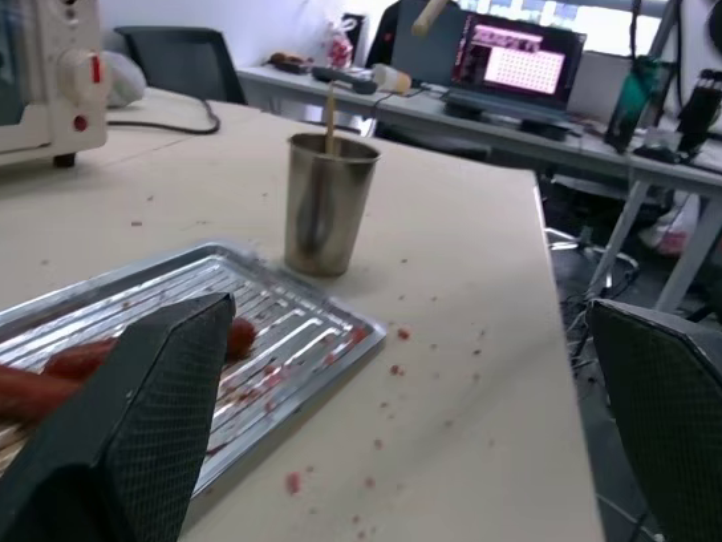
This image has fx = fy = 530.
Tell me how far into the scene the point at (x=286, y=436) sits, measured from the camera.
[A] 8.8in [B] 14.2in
A
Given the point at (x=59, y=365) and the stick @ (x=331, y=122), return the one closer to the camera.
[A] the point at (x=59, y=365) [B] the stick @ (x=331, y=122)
A
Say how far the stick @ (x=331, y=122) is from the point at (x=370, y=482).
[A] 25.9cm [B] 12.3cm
A
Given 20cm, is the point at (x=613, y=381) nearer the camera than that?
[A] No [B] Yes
B
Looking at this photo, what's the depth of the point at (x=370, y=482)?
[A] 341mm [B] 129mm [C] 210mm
C
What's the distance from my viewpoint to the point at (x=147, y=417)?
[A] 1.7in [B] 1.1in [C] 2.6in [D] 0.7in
C
